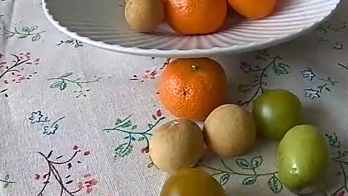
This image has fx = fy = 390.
Of the oval green fruit near (302,157) and the tangerine near (190,86), the more distant from the viewpoint is the tangerine.
The breadth of the oval green fruit near (302,157) is about 25 mm.
As the crow flies, the round green tomato near (277,114) to the oval green fruit near (302,157) is 31 mm.
